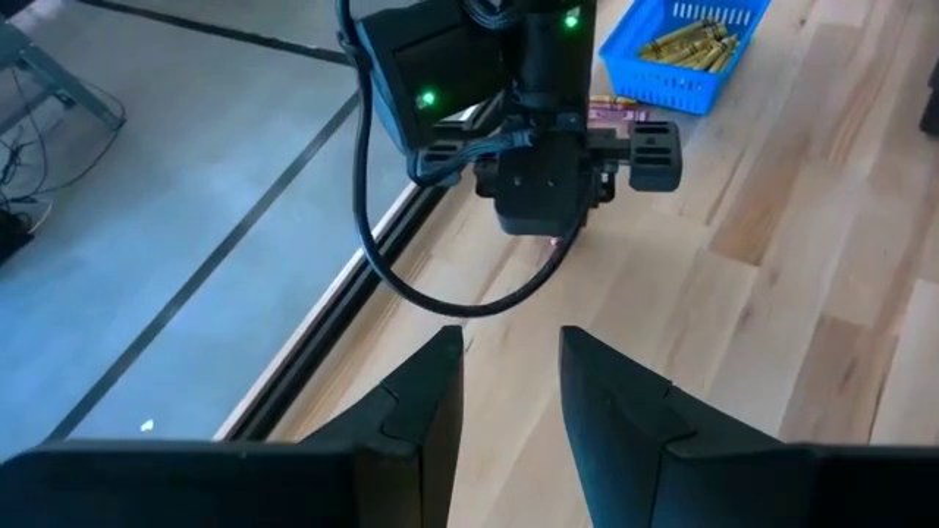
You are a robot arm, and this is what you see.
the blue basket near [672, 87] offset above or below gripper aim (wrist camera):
up by 6.3cm
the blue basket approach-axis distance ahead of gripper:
35.3cm
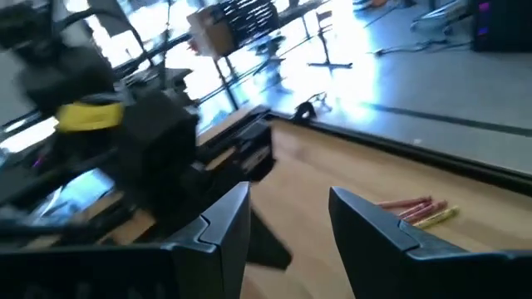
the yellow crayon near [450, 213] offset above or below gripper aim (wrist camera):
down by 14.6cm
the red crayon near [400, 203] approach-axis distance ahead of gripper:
24.3cm
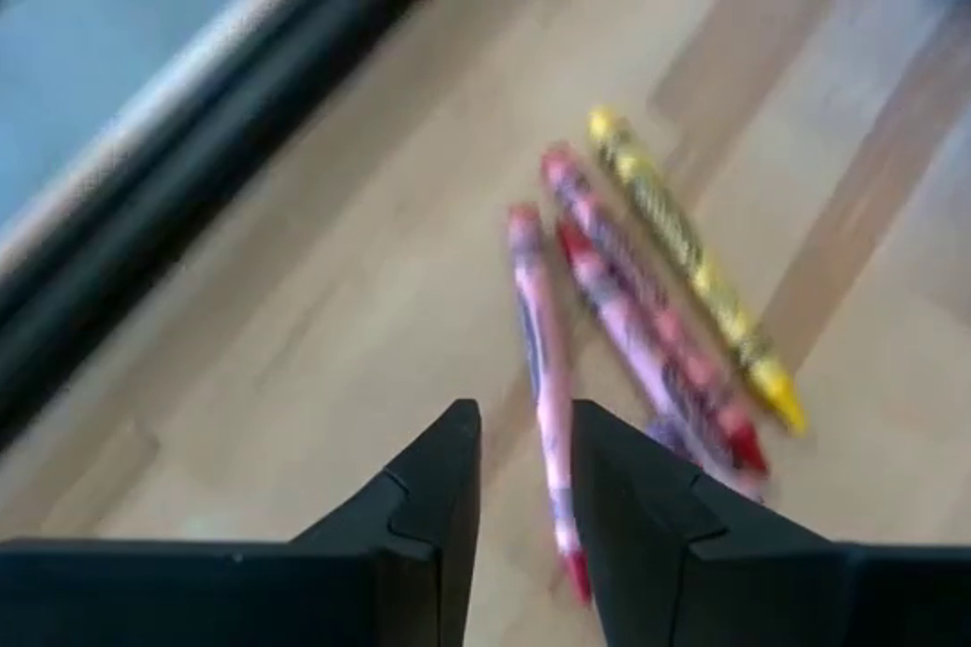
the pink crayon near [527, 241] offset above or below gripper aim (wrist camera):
up by 2.6cm
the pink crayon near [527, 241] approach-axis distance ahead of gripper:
4.6cm
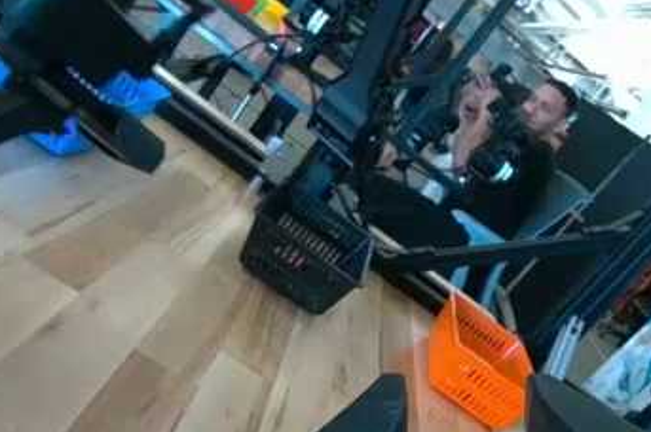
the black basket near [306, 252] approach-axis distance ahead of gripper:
41.3cm
